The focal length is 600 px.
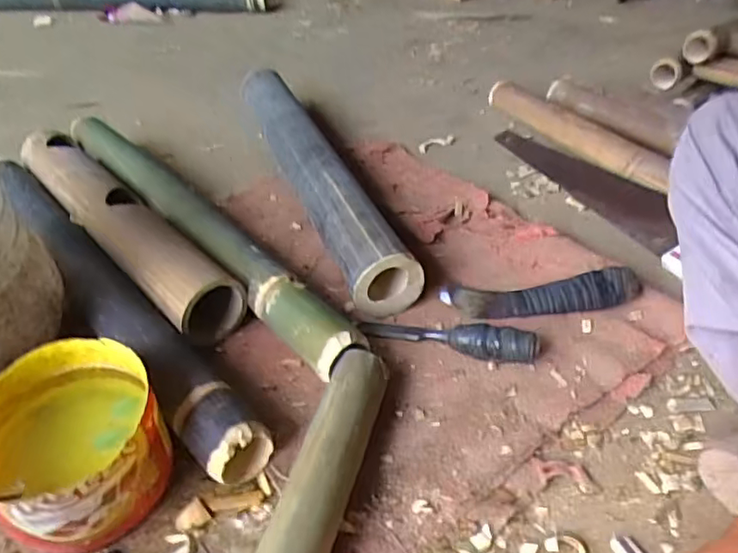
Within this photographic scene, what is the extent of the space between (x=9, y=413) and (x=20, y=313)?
0.090m

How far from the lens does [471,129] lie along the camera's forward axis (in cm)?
102.8

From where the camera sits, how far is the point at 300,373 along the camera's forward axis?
619 mm

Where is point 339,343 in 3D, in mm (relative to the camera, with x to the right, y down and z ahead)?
(-28, 64, 572)

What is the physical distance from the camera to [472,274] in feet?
2.366

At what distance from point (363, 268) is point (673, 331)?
0.339m

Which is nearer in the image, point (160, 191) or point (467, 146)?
point (160, 191)

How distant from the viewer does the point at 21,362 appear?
1.713ft

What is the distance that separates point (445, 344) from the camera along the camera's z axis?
24.82 inches

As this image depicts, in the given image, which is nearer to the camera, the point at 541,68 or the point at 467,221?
the point at 467,221

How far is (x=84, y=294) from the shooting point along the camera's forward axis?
626 millimetres

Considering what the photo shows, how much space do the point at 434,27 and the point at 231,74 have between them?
0.506 metres

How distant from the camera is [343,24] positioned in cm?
150.9

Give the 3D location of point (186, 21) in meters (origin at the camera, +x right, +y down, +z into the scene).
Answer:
(-0.465, -0.653, 1.520)

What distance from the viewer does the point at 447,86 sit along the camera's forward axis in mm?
1174

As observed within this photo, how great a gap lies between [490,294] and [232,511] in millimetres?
357

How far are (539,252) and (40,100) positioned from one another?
41.07 inches

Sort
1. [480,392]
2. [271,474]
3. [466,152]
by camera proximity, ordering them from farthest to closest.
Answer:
[466,152] > [480,392] > [271,474]

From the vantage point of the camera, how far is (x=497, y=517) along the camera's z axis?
0.498m

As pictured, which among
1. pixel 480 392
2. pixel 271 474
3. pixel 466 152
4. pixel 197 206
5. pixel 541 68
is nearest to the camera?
pixel 271 474

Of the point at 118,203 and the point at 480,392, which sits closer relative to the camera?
the point at 480,392

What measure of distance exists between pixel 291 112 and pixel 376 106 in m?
0.212

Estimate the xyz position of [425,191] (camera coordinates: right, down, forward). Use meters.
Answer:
(0.083, -0.124, 0.872)
